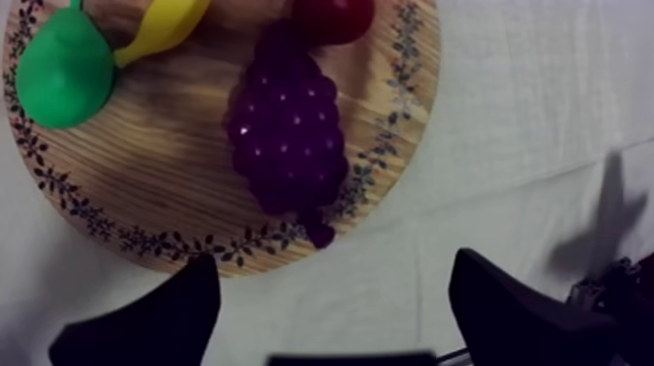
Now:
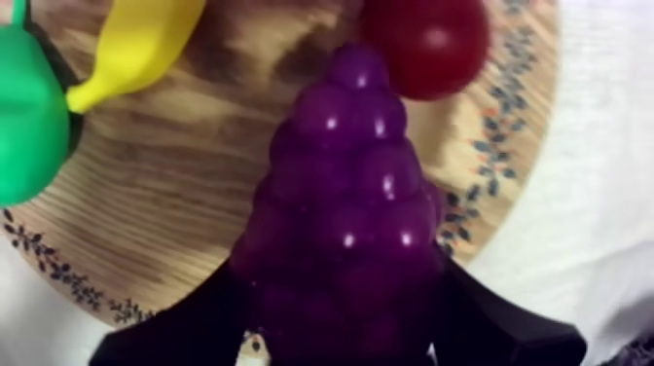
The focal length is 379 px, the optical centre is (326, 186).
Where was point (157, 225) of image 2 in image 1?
[165, 156]
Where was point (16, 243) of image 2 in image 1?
[42, 185]
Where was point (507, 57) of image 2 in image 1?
[401, 24]
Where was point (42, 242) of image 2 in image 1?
[67, 181]
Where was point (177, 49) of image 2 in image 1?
[194, 21]
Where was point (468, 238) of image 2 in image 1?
[395, 153]
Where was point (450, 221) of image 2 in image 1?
[379, 140]
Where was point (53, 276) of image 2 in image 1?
[71, 212]
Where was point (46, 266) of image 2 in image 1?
[67, 203]
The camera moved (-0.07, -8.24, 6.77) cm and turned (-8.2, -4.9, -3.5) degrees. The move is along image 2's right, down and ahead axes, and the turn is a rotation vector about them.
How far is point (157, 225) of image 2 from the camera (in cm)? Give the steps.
Match in image 1: (165, 156)
Lens distortion: too large to triangulate
Depth by eye: about 18.1 cm
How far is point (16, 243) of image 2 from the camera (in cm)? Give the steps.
Match in image 1: (42, 185)
Lens distortion: too large to triangulate
Depth by eye: about 17.3 cm
